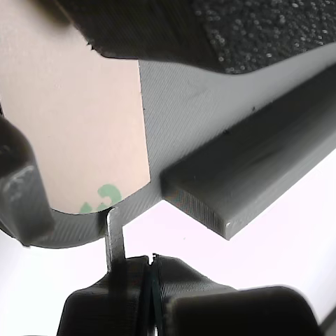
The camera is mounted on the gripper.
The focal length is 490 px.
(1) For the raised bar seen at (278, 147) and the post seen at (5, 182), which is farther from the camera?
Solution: the raised bar
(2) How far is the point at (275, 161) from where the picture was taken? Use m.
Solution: 0.120 metres
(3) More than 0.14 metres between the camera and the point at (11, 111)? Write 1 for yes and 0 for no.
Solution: 0
